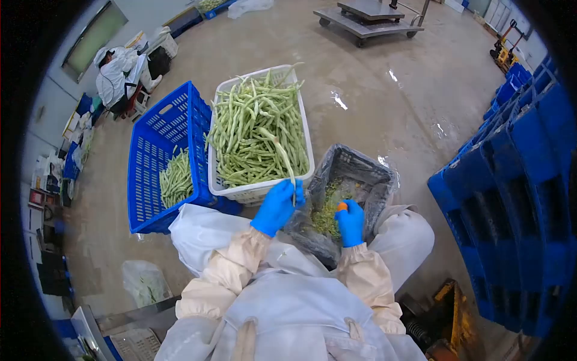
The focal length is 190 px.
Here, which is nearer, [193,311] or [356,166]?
[193,311]

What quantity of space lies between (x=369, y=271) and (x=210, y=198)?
55.6 cm

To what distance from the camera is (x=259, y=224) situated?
0.373 metres

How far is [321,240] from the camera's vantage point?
697mm

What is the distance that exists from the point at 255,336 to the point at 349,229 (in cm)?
30.2

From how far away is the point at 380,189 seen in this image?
0.651m

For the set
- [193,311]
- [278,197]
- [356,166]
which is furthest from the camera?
[356,166]

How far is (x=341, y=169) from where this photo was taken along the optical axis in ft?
2.585

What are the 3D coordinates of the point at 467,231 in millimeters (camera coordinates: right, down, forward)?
(749, 177, 573)

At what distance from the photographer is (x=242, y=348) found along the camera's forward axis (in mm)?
152

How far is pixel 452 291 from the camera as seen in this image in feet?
1.692

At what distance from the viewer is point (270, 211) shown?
37.9cm

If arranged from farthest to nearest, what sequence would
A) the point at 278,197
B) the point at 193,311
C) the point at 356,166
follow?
the point at 356,166, the point at 278,197, the point at 193,311

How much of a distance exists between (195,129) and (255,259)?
57.6cm

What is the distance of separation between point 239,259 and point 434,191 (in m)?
0.844

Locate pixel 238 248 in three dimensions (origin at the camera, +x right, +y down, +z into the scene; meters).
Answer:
(-0.127, 0.111, 0.341)

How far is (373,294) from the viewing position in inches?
13.31

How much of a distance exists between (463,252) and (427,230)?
1.986ft

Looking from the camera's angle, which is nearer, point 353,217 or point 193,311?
point 193,311

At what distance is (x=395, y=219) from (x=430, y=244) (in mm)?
122

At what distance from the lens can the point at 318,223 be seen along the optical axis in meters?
0.795

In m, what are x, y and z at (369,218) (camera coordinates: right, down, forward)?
(0.233, 0.091, 0.614)
